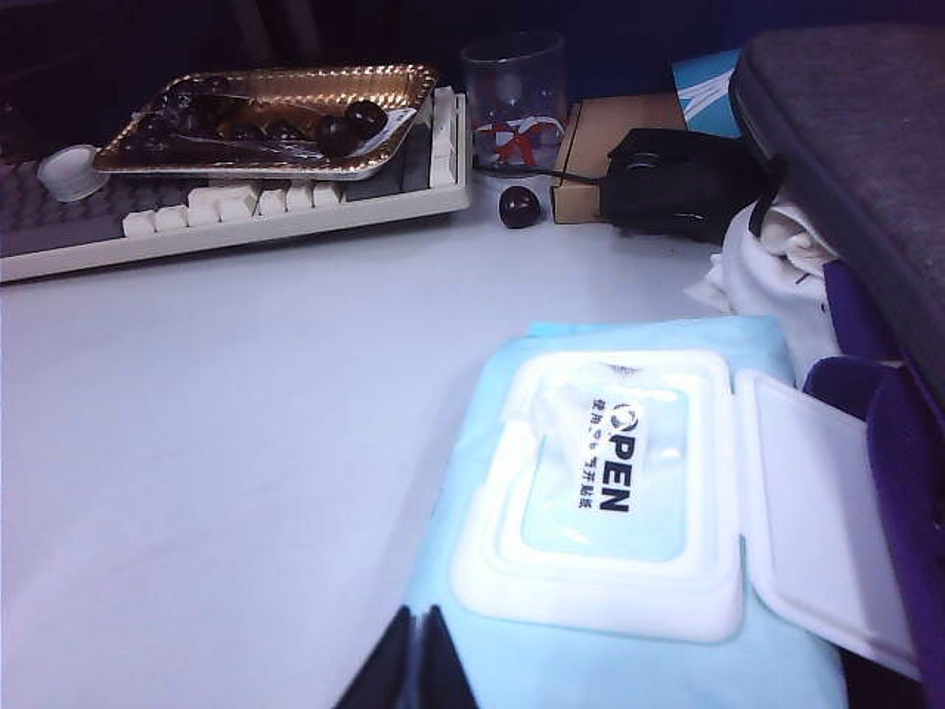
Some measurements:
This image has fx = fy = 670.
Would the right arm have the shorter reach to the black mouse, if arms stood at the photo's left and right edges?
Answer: yes
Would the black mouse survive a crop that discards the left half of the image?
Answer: yes
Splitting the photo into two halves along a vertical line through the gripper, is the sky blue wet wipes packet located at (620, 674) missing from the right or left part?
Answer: left
